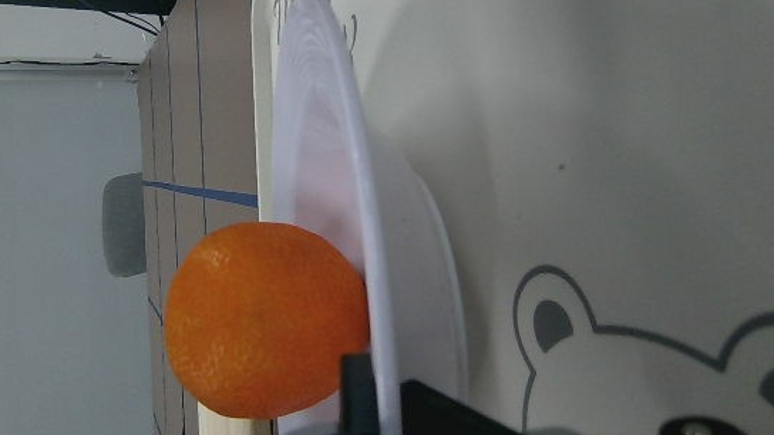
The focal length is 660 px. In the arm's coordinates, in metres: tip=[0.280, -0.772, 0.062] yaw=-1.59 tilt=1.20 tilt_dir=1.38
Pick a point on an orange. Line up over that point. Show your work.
Orange: pixel (265, 300)
Spot straight below the gripper: (568, 369)
Gap right in the picture ≈ -0.061 m
Gap up in the picture ≈ 0.015 m
Picture right, in the arm's axes = (cos(yaw), sin(yaw)) = (cos(-1.59), sin(-1.59)) = (-0.019, -1.000)
Picture up, in the arm's axes = (-sin(yaw), cos(yaw)) = (1.000, -0.019)
Move = gap right * picture right + gap up * picture up = -0.061 * (-0.019, -1.000) + 0.015 * (1.000, -0.019) = (0.016, 0.061) m
Goal = tip + move = (0.280, -0.772) + (0.016, 0.061) = (0.296, -0.711) m
Distance to move = sqrt(0.016^2 + 0.061^2) = 0.063 m
Lined up before moving (within 0.02 m)? 0.063 >= 0.02, so no
